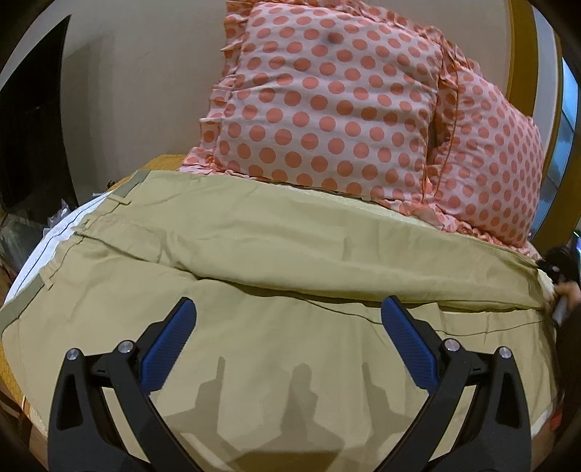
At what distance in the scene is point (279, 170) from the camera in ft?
1.237

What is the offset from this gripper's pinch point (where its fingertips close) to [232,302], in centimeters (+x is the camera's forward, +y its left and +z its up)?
(5.4, 4.8, -2.1)

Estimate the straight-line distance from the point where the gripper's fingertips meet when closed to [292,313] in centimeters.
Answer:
6.3

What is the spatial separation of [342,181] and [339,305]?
24.4 cm

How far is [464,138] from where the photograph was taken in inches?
13.26

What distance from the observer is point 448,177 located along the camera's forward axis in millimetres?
386

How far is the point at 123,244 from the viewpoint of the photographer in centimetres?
19.9

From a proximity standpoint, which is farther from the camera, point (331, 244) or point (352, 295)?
point (331, 244)

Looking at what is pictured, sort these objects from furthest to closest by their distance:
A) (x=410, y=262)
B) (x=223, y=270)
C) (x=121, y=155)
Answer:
1. (x=121, y=155)
2. (x=410, y=262)
3. (x=223, y=270)

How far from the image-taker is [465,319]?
0.191 m

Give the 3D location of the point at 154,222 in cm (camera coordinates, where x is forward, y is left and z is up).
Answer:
(23.5, 16.2, 2.0)

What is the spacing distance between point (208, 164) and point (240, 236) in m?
0.252

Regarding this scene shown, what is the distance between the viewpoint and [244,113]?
1.101ft

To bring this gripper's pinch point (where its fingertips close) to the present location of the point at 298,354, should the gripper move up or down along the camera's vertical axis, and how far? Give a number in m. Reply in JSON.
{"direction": "down", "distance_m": 0.055}

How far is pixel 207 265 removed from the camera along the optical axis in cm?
19.8

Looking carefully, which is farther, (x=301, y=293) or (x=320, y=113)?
(x=320, y=113)

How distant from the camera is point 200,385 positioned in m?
0.126

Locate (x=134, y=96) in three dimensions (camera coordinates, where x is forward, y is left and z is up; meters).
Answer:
(0.405, 0.420, 0.387)

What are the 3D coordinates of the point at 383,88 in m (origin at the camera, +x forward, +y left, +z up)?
(0.309, -0.172, 0.270)

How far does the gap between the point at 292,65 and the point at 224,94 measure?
0.158 metres

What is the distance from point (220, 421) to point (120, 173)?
0.736 meters

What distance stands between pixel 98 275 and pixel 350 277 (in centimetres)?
25.5

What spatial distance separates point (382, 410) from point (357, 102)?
0.413 meters

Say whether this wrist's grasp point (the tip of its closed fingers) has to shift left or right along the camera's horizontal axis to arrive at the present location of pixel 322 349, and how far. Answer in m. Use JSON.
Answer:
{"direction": "right", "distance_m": 0.028}

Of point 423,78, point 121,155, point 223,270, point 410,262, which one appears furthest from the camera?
point 121,155

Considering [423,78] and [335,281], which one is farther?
[423,78]

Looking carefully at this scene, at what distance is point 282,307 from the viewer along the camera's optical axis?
0.622ft
